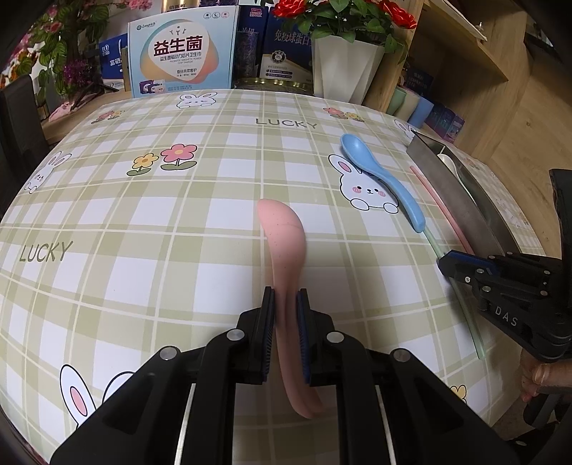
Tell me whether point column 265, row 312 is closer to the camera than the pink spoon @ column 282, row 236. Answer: yes
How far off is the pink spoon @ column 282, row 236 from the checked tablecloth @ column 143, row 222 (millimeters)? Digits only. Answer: 110
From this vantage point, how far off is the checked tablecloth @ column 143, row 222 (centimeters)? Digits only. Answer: 14.7
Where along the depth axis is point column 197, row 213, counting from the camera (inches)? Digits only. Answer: 6.3
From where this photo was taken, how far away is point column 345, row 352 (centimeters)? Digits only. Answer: 6.9
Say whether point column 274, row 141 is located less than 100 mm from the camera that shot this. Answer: no
